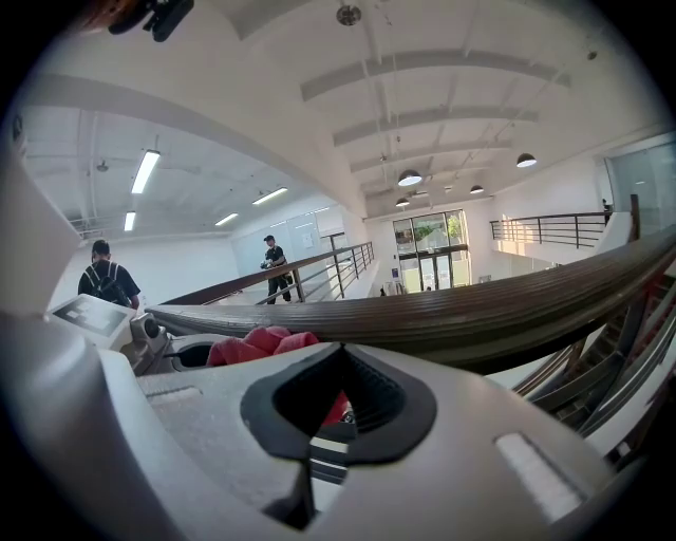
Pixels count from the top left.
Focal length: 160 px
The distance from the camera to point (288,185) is 4922 millimeters.
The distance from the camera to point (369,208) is 7220 millimeters.
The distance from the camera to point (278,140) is 1372 millimeters.
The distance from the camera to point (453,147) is 3536 millimeters.
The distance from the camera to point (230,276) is 6017 millimeters.
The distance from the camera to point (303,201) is 5093 millimeters.
